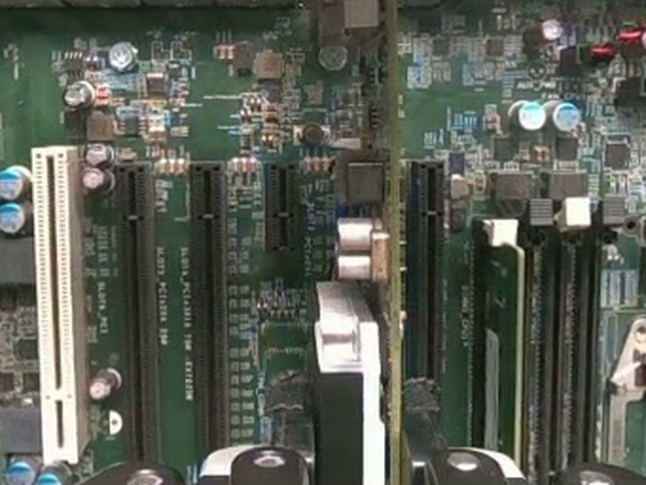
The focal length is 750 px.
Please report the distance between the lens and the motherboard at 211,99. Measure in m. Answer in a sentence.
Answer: The depth is 0.205m.
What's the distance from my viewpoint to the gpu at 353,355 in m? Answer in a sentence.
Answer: It's roughly 0.133m from the lens.
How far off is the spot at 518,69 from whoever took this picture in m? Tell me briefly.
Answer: 0.211m, roughly.
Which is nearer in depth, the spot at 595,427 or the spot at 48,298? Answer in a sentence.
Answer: The nearer one is the spot at 48,298.
